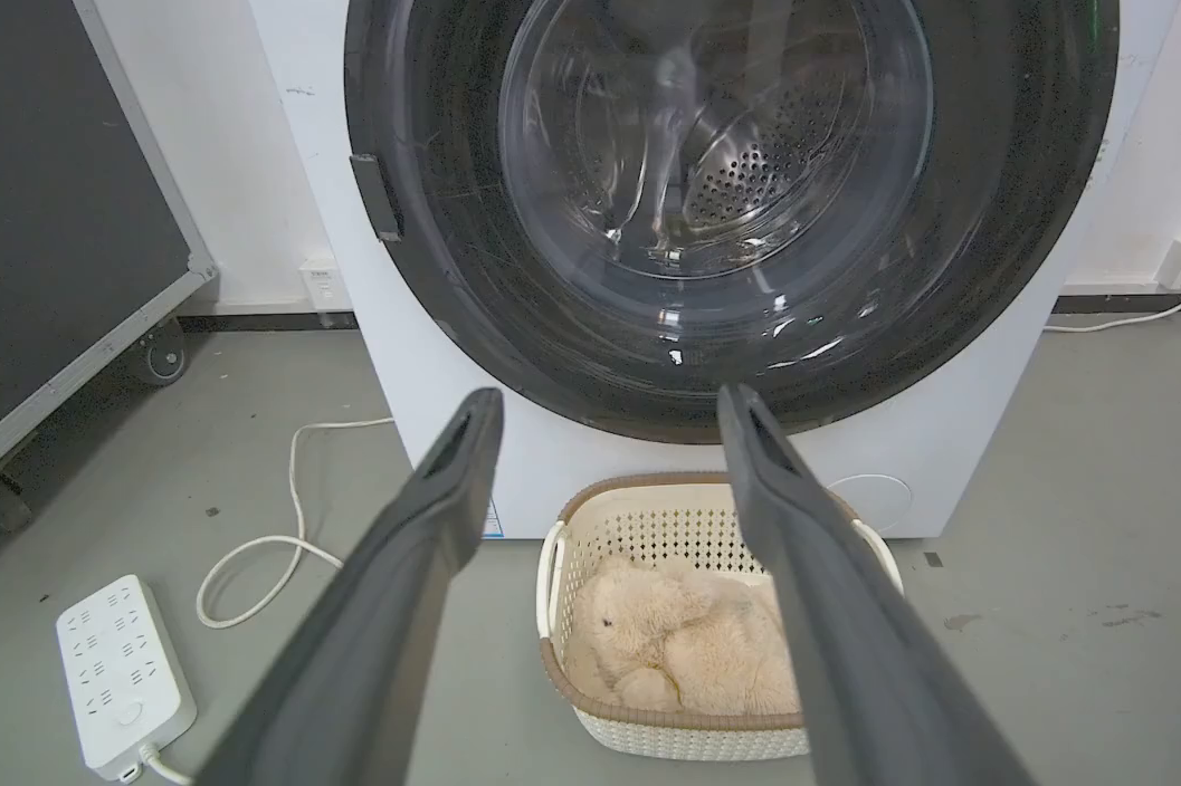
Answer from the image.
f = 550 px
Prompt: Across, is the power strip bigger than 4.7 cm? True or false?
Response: True

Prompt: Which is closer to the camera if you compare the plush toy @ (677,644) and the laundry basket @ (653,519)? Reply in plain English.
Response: Weighing the plush toy @ (677,644) against the laundry basket @ (653,519) for camera distance, the nearer is the plush toy.

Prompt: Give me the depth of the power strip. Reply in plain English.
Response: Looking through the camera, the power strip is about 53.8 cm away.

